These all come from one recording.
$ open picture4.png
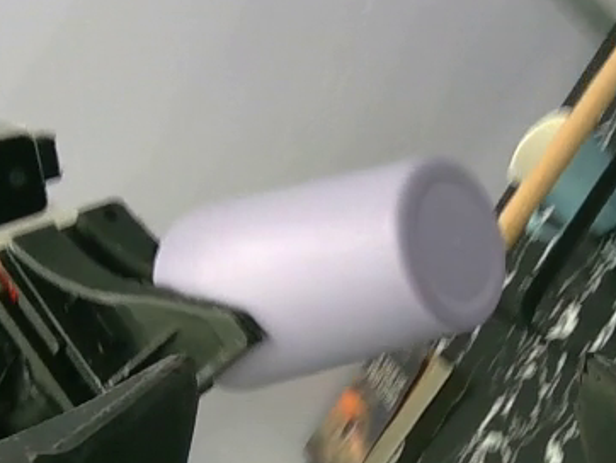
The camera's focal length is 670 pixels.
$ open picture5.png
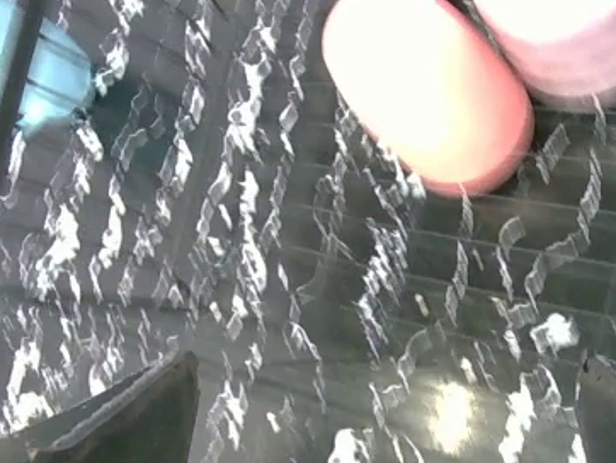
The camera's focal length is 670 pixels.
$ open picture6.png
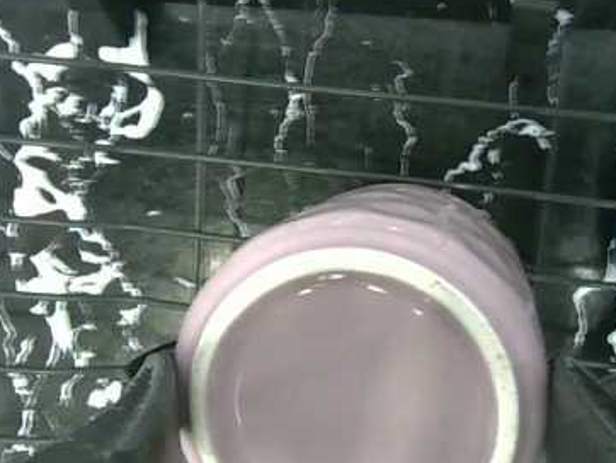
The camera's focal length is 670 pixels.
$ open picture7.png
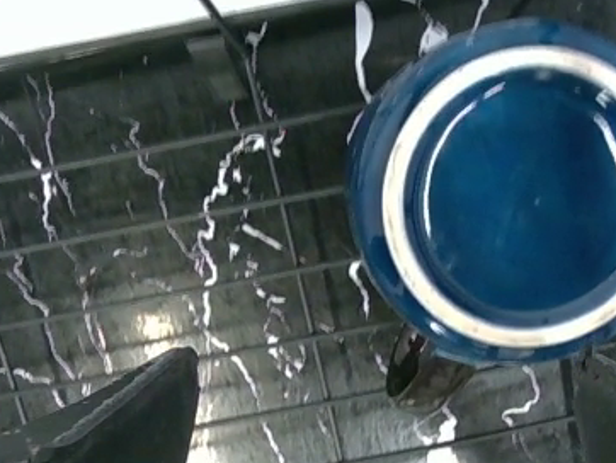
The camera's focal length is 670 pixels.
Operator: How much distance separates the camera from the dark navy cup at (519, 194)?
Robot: 6.1 inches.
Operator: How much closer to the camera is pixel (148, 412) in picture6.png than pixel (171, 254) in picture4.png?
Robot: 6.9 inches.
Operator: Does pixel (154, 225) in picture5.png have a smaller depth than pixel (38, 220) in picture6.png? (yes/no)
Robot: No.
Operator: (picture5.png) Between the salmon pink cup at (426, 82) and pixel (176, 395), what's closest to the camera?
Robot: Pixel (176, 395).
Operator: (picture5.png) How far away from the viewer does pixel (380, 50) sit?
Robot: 11.3 inches.
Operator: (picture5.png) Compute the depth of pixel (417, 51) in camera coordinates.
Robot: 11.1 inches.
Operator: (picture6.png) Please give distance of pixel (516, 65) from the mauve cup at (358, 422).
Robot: 5.7 inches.
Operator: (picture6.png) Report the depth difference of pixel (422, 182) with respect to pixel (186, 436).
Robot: 5.4 inches.
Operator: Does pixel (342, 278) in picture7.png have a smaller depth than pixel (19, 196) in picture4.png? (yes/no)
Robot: Yes.
